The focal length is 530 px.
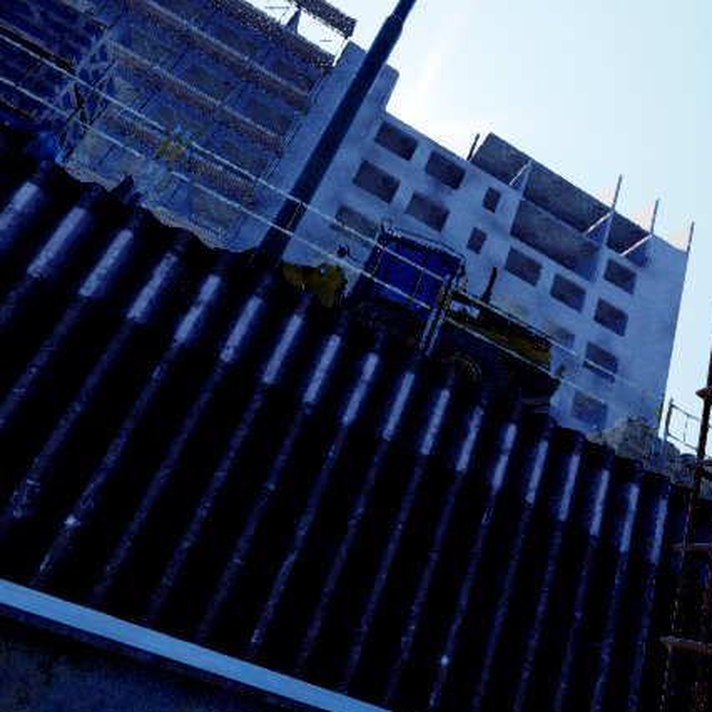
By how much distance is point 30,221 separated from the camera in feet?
19.7

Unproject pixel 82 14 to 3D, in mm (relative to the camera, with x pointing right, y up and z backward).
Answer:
(-3591, 4515, -7930)

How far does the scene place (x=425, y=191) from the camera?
3835 centimetres

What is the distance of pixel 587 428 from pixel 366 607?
1346 inches

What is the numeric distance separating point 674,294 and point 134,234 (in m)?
46.0

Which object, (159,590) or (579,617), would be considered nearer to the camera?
(159,590)

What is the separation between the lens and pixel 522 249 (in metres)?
39.1

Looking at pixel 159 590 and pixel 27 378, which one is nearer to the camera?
pixel 159 590

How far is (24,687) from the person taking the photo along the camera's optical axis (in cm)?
128

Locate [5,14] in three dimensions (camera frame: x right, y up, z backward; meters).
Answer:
(-4.44, 4.34, -7.72)

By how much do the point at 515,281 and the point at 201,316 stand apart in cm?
3486

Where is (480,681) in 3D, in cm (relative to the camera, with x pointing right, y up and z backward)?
(138, -357, -548)

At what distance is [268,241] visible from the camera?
7.40 meters

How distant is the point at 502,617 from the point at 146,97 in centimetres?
3693

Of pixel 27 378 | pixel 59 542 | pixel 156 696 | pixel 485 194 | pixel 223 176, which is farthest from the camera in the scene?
pixel 485 194

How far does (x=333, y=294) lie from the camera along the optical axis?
429 inches

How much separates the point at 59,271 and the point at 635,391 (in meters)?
40.0

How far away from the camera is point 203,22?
3770cm

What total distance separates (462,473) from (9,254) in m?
5.36

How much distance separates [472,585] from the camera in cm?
583

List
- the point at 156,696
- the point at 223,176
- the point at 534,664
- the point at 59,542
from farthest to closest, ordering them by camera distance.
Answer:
the point at 223,176
the point at 534,664
the point at 59,542
the point at 156,696

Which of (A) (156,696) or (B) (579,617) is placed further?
(B) (579,617)

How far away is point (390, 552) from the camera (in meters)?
5.71
